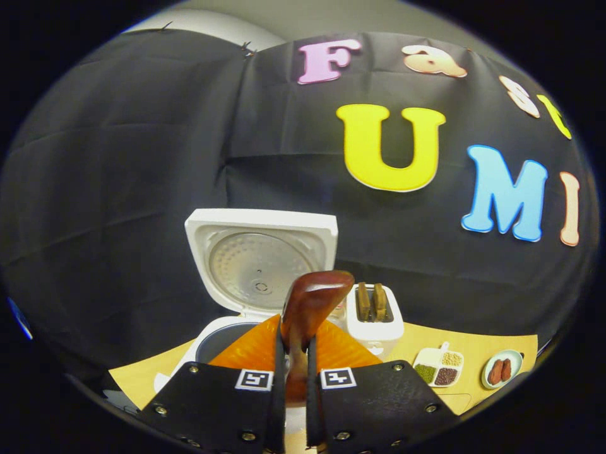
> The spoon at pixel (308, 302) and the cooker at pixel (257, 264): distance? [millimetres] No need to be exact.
236
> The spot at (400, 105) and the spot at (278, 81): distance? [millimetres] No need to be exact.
463
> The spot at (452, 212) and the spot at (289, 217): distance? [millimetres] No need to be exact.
498
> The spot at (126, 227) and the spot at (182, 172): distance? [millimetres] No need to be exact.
307
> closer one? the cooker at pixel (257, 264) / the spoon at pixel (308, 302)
spoon
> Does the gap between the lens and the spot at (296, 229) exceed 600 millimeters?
no
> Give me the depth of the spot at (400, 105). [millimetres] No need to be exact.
451
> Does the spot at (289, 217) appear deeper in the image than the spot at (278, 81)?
no
